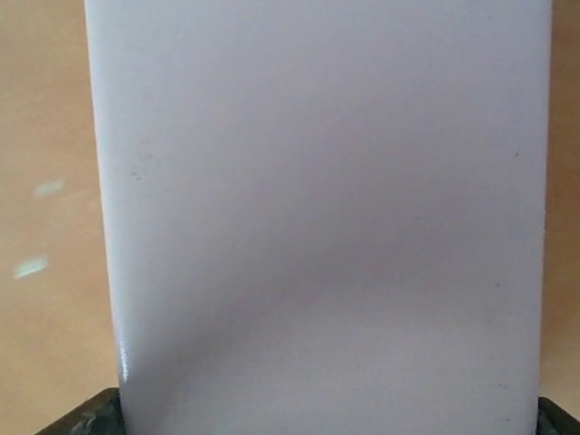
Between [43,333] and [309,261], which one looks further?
[43,333]

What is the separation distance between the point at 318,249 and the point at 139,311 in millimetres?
30

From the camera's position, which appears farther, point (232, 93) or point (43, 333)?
point (43, 333)

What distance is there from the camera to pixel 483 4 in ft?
0.230

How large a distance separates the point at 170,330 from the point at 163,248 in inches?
0.51

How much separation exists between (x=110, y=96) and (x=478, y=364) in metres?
0.068

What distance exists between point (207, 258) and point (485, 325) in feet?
0.140

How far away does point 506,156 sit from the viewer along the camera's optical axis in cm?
7.1

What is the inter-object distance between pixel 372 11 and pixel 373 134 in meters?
0.017

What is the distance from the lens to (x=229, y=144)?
3.00 inches

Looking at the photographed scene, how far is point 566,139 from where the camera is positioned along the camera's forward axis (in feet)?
0.359

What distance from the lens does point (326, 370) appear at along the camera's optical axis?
7.6 centimetres

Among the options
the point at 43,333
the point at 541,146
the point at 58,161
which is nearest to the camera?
the point at 541,146

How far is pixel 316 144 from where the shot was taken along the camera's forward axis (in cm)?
7.4

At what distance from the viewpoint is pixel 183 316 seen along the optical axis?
0.079 meters

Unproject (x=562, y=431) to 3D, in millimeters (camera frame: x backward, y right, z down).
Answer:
(-72, 41, 32)

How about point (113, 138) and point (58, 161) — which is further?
point (58, 161)

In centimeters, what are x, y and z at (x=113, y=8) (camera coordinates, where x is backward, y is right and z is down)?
(-7.8, -2.6, -3.1)

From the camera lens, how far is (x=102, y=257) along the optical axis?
19.1cm

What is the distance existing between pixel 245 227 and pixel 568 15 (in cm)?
8.4

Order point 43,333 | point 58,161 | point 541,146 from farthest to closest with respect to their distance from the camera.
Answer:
point 43,333 → point 58,161 → point 541,146

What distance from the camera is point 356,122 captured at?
7.3 centimetres

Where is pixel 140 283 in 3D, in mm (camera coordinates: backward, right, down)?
(-80, -23, 10)
